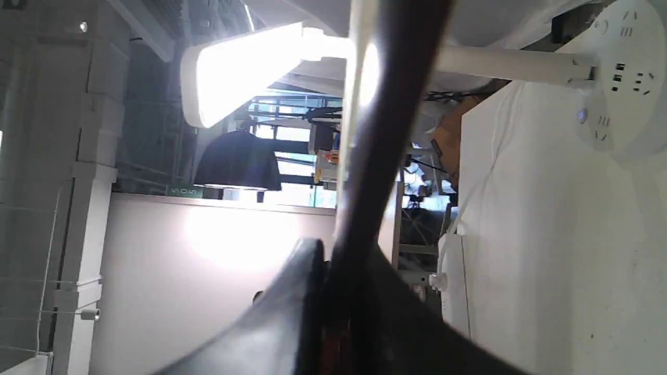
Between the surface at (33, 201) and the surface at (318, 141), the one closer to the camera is the surface at (318, 141).
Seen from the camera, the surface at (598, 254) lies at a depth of 0.49 metres.
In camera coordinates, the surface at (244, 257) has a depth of 4.59 metres.
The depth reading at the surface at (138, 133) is 5.25 metres.
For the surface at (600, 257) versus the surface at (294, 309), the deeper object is the surface at (600, 257).
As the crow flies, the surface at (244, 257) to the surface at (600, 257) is 4.35 metres.
